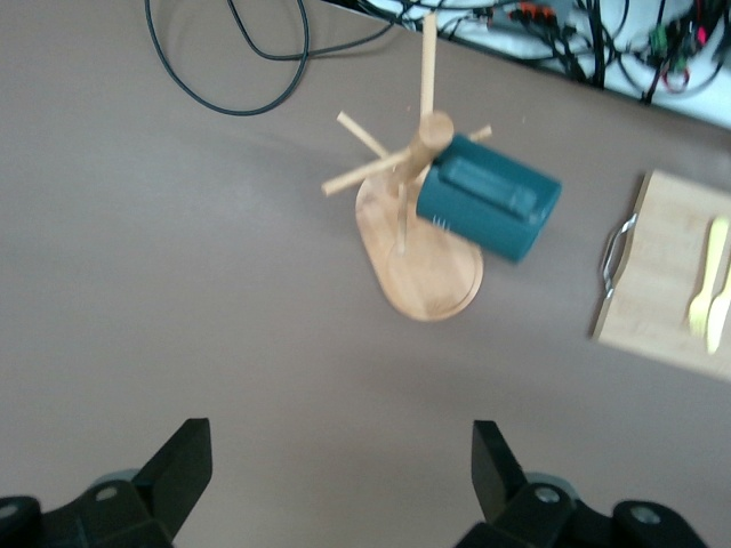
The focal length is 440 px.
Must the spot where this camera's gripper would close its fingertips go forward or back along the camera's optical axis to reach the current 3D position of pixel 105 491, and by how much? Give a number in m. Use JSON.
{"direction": "back", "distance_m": 0.060}

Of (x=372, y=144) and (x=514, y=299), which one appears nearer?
(x=372, y=144)

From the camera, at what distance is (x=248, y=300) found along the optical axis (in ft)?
1.927

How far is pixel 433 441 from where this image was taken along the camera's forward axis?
61.1 cm

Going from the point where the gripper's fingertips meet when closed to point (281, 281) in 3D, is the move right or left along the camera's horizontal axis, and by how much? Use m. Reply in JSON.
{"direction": "left", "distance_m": 0.106}

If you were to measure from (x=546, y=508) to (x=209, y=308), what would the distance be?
21.54 inches

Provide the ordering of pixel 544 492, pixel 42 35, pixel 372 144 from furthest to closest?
pixel 42 35
pixel 372 144
pixel 544 492

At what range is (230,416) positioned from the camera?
59.5cm

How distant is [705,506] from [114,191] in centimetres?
93.2

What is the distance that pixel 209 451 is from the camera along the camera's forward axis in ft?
0.505

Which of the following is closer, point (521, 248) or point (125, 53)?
point (521, 248)

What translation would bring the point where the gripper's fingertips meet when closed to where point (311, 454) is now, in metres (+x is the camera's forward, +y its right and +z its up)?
(0.439, -0.069, -0.179)

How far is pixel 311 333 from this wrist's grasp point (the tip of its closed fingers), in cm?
43.5

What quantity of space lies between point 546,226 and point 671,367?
0.894 ft

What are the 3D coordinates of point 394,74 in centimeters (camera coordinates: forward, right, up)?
(58.0, 3.4, 26.9)

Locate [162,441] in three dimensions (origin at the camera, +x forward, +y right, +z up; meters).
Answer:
(0.592, -0.278, -0.219)

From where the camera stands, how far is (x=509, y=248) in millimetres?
353

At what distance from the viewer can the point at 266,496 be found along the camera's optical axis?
60.4 centimetres

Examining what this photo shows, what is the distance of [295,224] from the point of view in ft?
1.920

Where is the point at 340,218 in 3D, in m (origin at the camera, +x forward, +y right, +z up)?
(0.588, -0.037, 0.080)

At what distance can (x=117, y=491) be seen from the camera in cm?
10.5

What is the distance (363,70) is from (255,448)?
1.724 ft

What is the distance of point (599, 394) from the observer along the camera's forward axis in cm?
62.0

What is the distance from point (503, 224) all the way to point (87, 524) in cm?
31.0

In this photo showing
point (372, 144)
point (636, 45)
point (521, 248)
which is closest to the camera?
point (521, 248)

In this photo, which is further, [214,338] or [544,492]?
[214,338]

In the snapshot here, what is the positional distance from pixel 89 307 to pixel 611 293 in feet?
2.286
